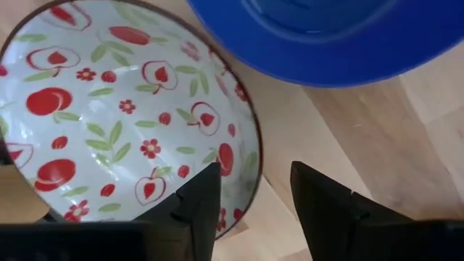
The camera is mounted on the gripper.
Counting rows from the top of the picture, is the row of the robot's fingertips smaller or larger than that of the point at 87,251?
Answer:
smaller
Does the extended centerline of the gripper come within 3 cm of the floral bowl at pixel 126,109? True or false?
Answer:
false
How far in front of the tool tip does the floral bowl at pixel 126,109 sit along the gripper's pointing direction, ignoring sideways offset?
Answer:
2.6 cm
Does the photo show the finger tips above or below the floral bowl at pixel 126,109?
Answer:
below
